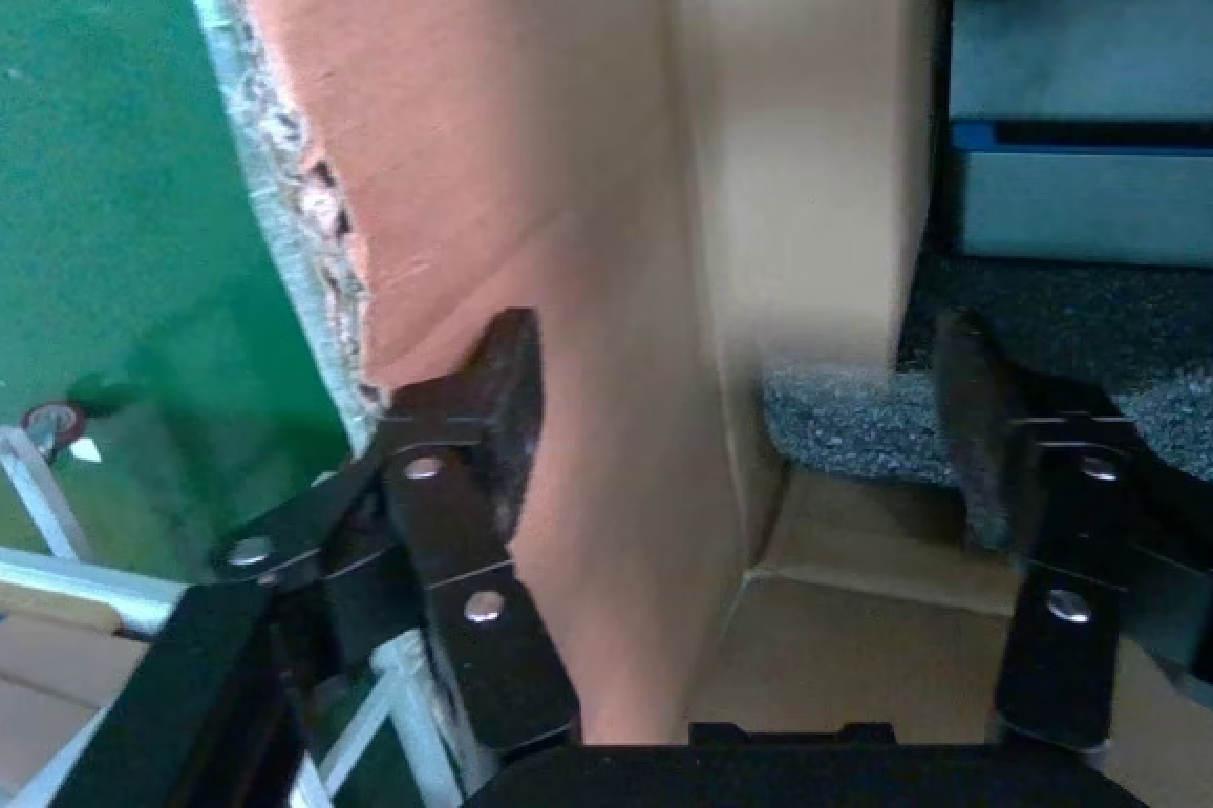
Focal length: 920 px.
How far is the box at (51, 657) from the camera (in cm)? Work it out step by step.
Actual size ≈ 7.8 cm
Edge pixels: (44, 690), (59, 625)
Size in the image = √((59 - 44)² + (690 - 625)²) = 67 px
Distance from the camera = focal length × actual size / size in the image = 920 × 7.8 / 67 = 107.1 cm
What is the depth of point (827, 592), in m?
0.326
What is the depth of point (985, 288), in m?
0.298
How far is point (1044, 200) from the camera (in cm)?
29.5
